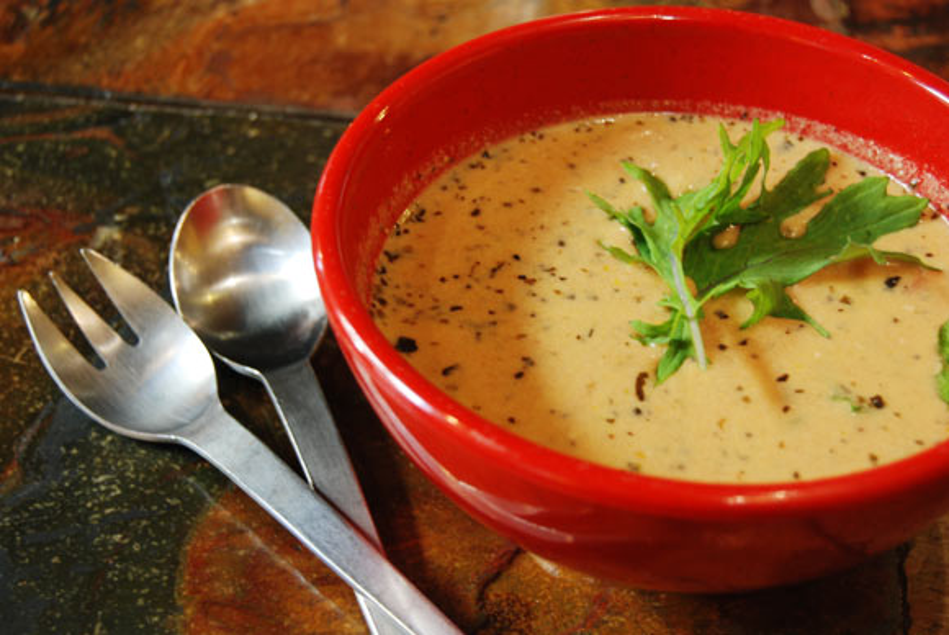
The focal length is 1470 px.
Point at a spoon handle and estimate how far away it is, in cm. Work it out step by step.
Pixel: (318, 441)
Opposite edges: (282, 369), (377, 544)
Size in pixels = √((377 − 282)² + (544 − 369)²) = 199 px
Actual size ≈ 4.6 cm
Distance = focal length × actual size ÷ size in pixels = 1470 × 4.6 ÷ 199 = 34.0 cm
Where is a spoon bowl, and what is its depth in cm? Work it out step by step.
Pixel: (247, 279)
Opposite edges: (211, 190), (282, 365)
Size in pixels = √((282 − 211)² + (365 − 190)²) = 189 px
Actual size ≈ 4.8 cm
Distance = focal length × actual size ÷ size in pixels = 1470 × 4.8 ÷ 189 = 37.3 cm
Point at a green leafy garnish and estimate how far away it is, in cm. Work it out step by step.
Pixel: (756, 238)
Opposite edges: (622, 261), (923, 198)
Size in pixels = √((923 − 622)² + (261 − 198)²) = 308 px
Actual size ≈ 6.9 cm
Distance = focal length × actual size ÷ size in pixels = 1470 × 6.9 ÷ 308 = 32.9 cm
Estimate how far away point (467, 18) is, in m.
0.484
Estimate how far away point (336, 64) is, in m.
0.462
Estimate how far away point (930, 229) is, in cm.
34.9
